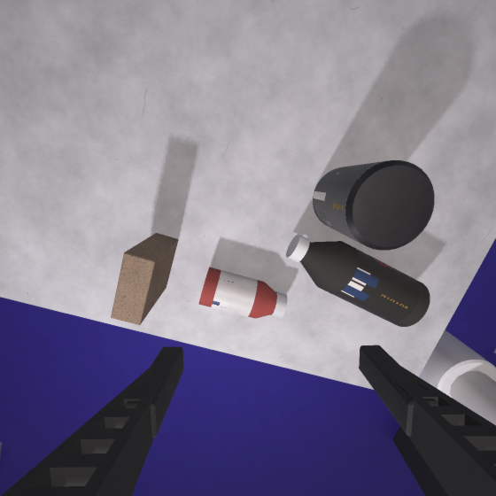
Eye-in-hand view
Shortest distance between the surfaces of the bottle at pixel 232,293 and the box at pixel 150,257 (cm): 4.6
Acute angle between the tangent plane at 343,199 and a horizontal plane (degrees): 89
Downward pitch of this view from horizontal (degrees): 75
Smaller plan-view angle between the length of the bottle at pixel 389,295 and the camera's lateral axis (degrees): 27
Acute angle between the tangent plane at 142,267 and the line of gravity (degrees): 90
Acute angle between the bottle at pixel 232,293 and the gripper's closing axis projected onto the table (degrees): 17
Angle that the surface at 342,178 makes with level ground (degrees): 90
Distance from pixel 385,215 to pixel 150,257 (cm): 20.8
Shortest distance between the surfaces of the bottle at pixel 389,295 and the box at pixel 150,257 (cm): 13.1
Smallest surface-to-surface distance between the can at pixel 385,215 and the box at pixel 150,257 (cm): 17.0
